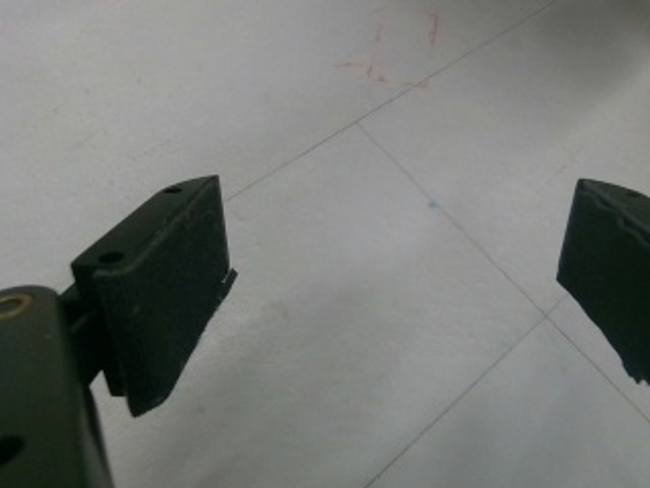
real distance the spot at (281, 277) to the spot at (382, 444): 2 inches.
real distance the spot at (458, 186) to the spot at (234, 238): 3 inches.
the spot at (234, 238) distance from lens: 6 inches.
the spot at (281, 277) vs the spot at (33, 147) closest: The spot at (281, 277).
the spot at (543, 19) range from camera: 7 inches.
